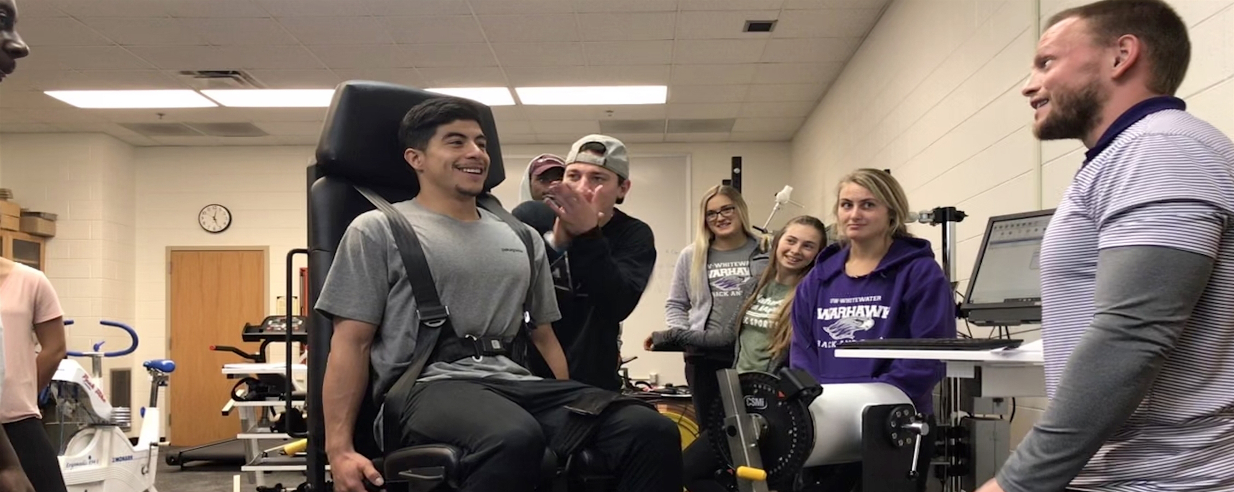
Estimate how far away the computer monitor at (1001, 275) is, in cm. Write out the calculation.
Opposite edges: (1012, 213), (998, 326)
Physical span: about 32.7 cm
Span in the image = sqrt((1012 - 998)^2 + (326 - 213)^2) = 114 px
Focal length: about 930 px
Distance = focal length * physical span / span in the image = 930 * 32.7 / 114 = 266.8 cm
